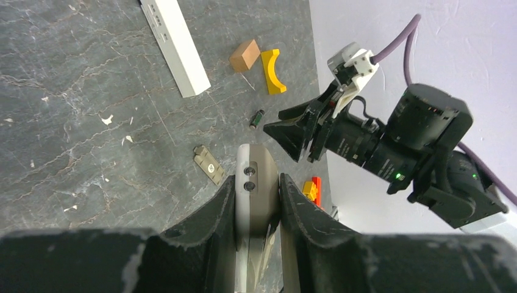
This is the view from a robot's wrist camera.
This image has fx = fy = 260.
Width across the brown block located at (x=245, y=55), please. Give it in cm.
Just about 3.4 centimeters.

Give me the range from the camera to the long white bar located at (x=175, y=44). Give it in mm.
Its depth is about 269 millimeters.

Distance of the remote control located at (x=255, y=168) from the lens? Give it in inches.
That's 4.9 inches.

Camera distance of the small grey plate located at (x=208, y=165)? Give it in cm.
The camera is 33.6 centimeters from the small grey plate located at (x=208, y=165).

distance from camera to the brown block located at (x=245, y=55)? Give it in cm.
The brown block located at (x=245, y=55) sits about 37.7 centimeters away.

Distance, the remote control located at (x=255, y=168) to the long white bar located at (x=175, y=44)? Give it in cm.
Close to 20.4 centimeters.

